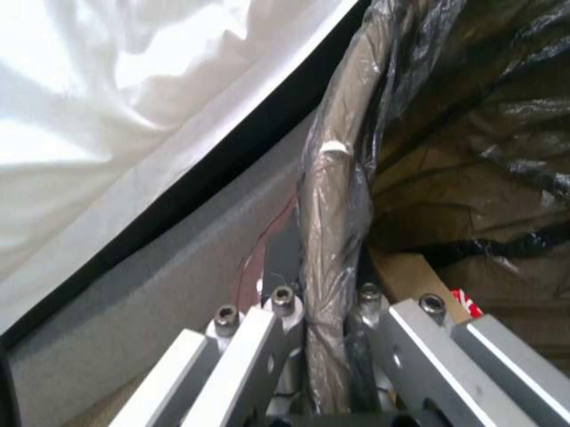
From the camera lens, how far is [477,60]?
15.7 centimetres

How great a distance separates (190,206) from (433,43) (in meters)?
0.379

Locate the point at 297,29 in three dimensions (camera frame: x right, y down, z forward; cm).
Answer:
(1.6, -15.9, 32.9)

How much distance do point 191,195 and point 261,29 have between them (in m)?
0.206

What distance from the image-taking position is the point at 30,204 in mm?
249

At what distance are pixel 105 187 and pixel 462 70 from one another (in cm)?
31.2

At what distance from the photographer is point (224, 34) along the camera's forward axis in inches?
11.45

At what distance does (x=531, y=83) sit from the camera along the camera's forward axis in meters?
0.173

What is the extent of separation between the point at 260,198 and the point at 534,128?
13.68 inches

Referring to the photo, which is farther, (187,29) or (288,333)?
(187,29)

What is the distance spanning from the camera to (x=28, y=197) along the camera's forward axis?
0.808 ft

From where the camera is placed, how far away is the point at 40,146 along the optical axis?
23.7cm

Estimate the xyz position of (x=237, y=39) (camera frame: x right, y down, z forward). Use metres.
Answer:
(-0.048, -0.137, 0.300)

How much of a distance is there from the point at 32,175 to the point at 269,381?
0.266 meters

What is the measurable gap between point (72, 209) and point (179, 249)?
16.2 cm

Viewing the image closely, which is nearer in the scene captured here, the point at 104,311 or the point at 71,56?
the point at 71,56

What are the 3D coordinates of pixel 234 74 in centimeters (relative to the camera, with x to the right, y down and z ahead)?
(-5.5, -11.7, 32.0)

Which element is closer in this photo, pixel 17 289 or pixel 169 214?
pixel 17 289

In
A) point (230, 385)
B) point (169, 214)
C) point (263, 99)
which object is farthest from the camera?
point (169, 214)

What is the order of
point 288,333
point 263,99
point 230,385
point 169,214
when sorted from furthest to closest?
1. point 169,214
2. point 263,99
3. point 288,333
4. point 230,385

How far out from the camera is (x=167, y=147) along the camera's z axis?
12.44 inches

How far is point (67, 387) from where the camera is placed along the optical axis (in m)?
0.422

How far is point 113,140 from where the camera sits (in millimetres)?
273
